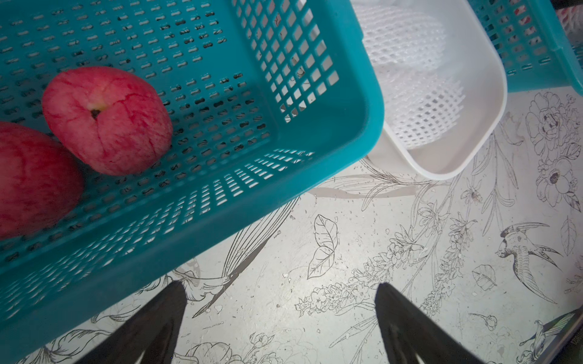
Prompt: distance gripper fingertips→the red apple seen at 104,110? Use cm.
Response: It's 14.3cm.

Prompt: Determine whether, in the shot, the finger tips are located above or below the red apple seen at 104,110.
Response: The finger tips appear below the red apple seen at 104,110 in the shot.

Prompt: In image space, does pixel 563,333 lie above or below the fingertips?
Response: In the picture, pixel 563,333 is below the fingertips.

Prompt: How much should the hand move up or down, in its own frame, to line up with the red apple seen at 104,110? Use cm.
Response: Go 6.7cm up.

